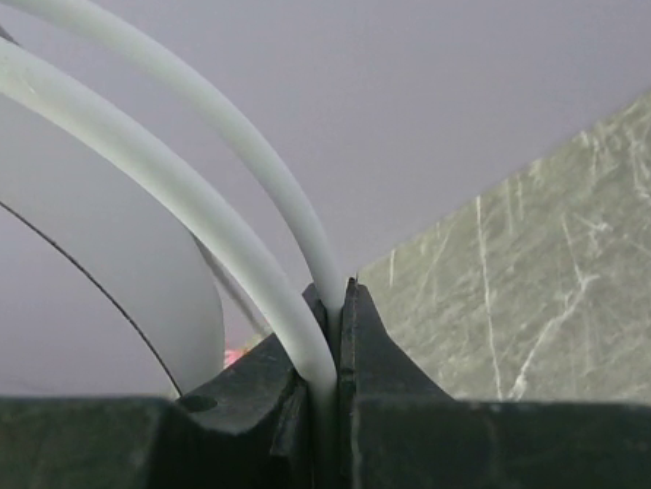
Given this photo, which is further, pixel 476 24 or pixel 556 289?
pixel 556 289

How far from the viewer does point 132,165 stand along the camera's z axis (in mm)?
76

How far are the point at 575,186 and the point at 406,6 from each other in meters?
0.316

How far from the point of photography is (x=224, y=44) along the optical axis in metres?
0.585

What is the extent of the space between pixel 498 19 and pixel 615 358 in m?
0.381

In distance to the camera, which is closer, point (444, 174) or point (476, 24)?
point (476, 24)

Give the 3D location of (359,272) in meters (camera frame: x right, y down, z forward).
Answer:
(0.054, 0.042, 0.895)

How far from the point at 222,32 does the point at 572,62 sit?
402 mm

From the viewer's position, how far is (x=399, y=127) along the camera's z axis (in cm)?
69.7

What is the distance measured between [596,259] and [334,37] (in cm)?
38.7

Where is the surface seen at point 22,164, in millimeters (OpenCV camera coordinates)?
(-50, -13, 97)

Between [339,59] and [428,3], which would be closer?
[428,3]

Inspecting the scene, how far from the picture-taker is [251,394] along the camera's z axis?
0.081 meters

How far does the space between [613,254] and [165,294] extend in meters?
0.629

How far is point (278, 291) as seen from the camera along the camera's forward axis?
9.1cm

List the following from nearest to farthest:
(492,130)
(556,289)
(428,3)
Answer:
1. (428,3)
2. (556,289)
3. (492,130)

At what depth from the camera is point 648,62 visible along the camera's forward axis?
66.6 centimetres

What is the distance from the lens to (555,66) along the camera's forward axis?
2.150 ft

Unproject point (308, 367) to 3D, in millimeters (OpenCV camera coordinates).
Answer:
(-3, 20, 94)

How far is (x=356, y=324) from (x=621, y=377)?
0.567 meters

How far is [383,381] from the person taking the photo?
0.085m

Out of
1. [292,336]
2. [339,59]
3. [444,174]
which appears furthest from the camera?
[444,174]

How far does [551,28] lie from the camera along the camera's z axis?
0.616 metres
